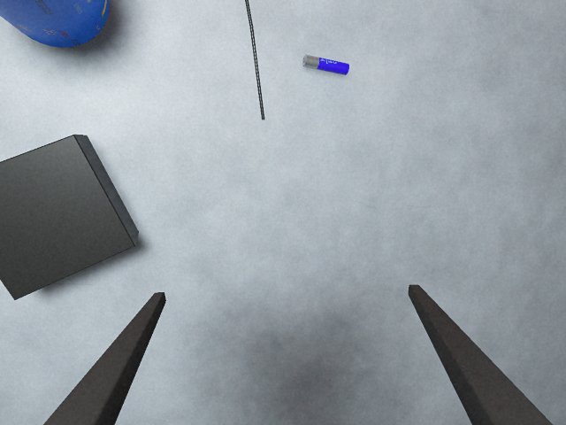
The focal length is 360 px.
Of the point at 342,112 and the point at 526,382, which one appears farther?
the point at 526,382

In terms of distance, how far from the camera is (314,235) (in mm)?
373

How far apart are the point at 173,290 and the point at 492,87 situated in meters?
0.407

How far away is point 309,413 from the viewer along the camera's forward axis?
41.4 cm

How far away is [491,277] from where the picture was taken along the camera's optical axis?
464mm

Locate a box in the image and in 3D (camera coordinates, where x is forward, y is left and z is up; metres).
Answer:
(57, 215), at (0.255, 0.159, -0.002)

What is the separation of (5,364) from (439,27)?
513mm

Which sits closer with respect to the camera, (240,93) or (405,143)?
(240,93)

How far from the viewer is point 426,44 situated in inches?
14.67

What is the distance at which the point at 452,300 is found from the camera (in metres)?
0.450

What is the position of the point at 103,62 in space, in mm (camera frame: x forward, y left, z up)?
(286, 143, 119)

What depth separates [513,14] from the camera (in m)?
0.399

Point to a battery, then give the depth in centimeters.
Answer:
(325,65), 33.3 centimeters

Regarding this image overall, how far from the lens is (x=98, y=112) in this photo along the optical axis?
29.2cm

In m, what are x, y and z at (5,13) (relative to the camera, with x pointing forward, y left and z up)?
(0.204, 0.157, 0.112)

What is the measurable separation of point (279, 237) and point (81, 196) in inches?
7.00

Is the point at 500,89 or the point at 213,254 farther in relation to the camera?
the point at 500,89

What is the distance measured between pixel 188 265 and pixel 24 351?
0.152 meters

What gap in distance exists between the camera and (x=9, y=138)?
0.277 meters
